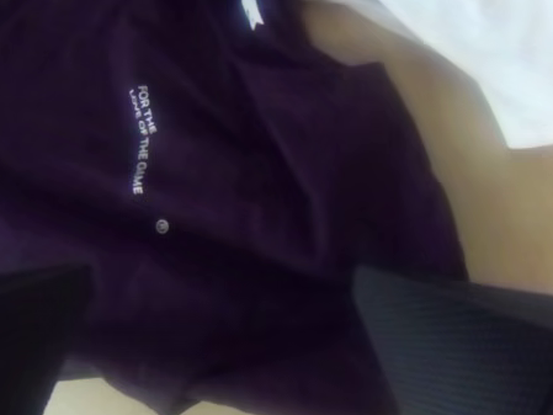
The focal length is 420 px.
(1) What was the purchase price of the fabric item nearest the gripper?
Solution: The photo cannot show that.
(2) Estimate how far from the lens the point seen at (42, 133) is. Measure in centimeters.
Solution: About 28.5cm
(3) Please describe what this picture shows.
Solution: A dark purple garment with small white lettering lies on a tan surface beside a white item at the upper right, with dark gripper fingers at the lower edges of the view.
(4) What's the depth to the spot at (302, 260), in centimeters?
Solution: About 25.3cm
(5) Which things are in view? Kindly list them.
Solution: Dark purple garment, white item, tan surface, gripper fingers.
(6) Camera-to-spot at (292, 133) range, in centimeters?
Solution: About 26.2cm
